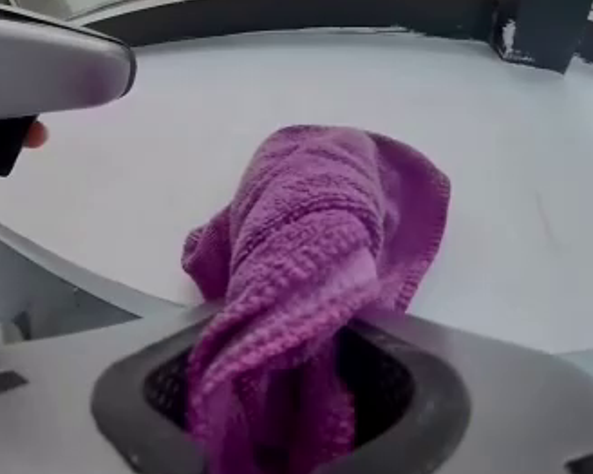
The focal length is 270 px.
Which is nearer in depth, the purple cloth at [315, 268] or pixel [201, 87]?
purple cloth at [315, 268]
Which is nearer in depth, pixel [172, 266] or pixel [120, 147]?
pixel [172, 266]
Which is nearer in depth, pixel [181, 364] or pixel [169, 131]?
pixel [181, 364]
